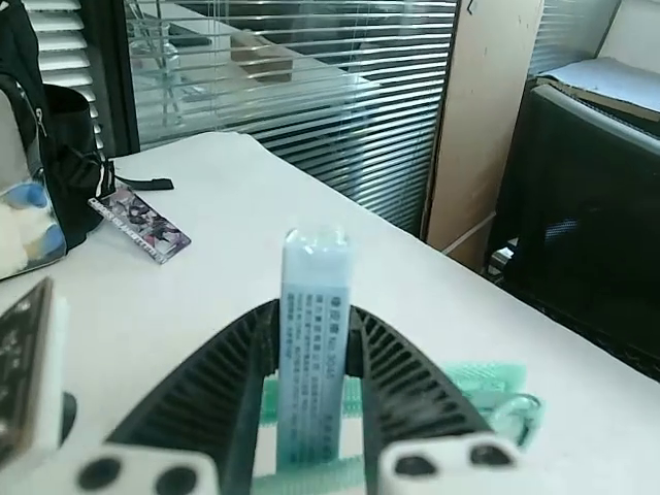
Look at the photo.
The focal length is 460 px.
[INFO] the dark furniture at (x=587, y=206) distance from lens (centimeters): 52.9
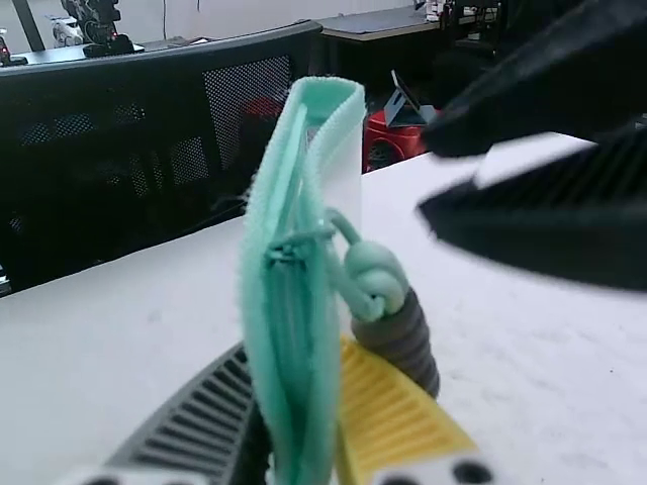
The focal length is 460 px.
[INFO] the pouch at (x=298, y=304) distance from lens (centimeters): 9.0
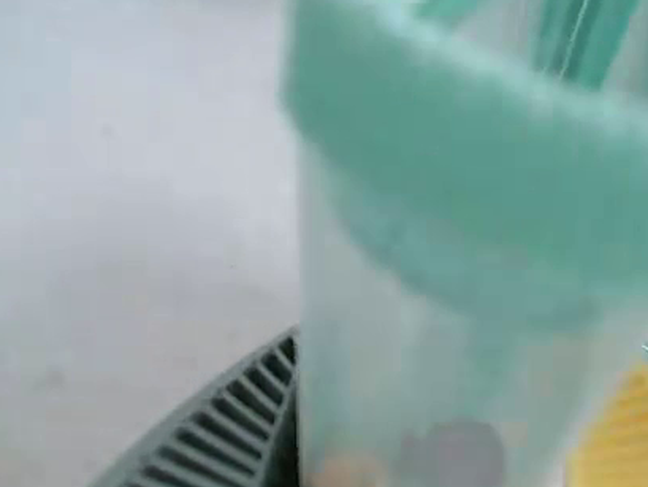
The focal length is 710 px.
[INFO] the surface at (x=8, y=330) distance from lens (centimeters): 27.1
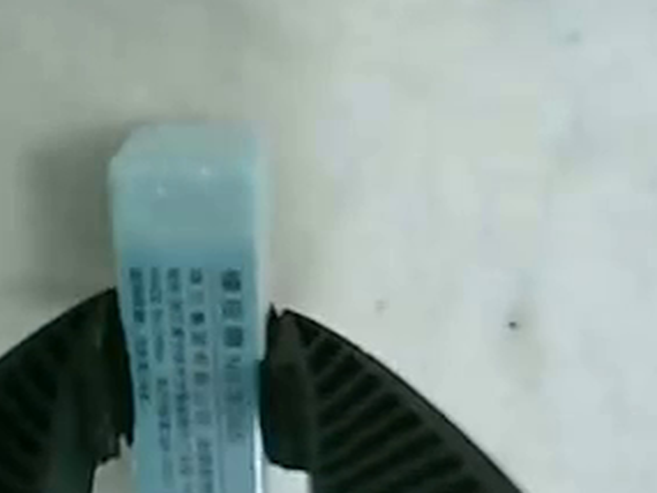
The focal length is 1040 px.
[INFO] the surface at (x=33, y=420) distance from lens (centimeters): 10.5
